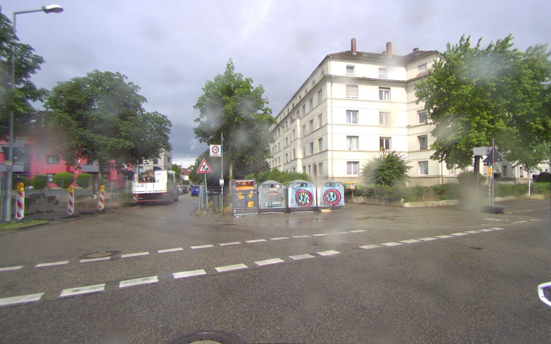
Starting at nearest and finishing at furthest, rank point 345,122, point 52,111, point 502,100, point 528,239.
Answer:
point 528,239 < point 502,100 < point 52,111 < point 345,122

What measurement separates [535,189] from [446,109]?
1979cm

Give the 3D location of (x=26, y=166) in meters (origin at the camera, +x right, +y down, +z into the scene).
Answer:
(-38.35, -1.17, 43.10)

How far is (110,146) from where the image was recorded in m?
19.6

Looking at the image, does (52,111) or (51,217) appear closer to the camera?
(51,217)

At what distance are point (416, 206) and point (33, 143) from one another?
54.1 m

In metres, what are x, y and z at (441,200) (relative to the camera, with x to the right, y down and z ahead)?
(10.83, 1.67, 18.67)

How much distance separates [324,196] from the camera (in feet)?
48.1

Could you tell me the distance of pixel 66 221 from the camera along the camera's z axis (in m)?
14.7

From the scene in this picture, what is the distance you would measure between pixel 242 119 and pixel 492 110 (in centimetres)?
1498

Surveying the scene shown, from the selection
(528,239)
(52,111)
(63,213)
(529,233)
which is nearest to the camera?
(528,239)

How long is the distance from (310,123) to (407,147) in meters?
12.9

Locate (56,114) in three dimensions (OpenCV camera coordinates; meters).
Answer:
(-14.56, -3.78, 18.63)

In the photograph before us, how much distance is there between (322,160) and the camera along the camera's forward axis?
34862mm

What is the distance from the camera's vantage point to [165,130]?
2392cm

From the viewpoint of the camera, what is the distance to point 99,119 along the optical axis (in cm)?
2198

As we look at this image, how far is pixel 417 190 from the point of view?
56.5ft

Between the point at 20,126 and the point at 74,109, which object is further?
the point at 74,109

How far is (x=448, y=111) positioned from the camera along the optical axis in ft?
60.3

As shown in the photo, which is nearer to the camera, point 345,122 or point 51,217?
point 51,217

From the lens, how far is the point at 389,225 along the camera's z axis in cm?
927

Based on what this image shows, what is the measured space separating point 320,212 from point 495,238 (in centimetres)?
802

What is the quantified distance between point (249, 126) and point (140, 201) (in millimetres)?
12070
